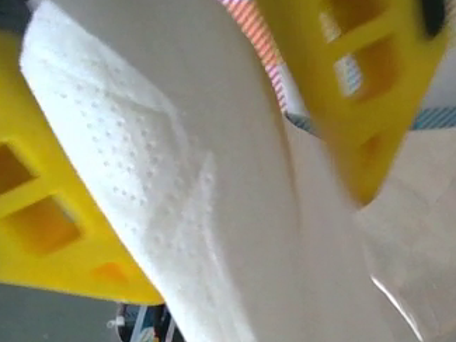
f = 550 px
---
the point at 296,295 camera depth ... 6.5 centimetres.
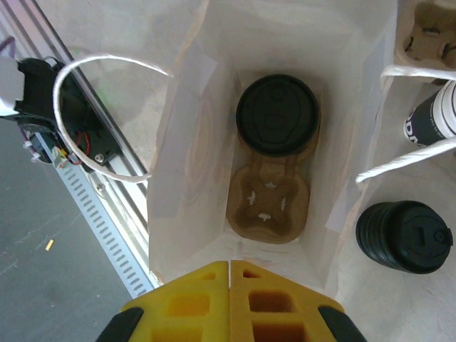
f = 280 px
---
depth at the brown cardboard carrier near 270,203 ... 42.7 centimetres.
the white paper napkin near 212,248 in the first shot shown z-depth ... 6.3 centimetres.
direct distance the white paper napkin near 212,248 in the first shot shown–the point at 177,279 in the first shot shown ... 0.6 centimetres.
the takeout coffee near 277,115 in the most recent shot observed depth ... 29.3 centimetres.
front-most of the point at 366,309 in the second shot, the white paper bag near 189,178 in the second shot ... The white paper bag near 189,178 in the second shot.
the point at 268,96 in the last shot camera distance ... 29.5 centimetres.
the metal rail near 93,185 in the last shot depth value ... 47.6 centimetres.
